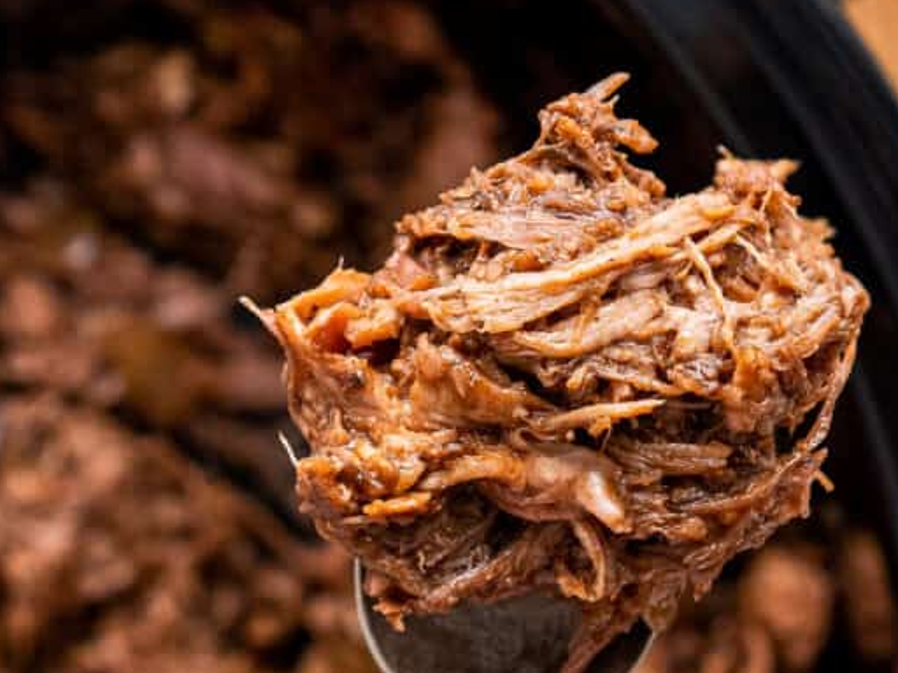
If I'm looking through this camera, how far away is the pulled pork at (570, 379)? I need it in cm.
23.5 centimeters

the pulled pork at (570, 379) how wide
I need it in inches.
2.6 inches

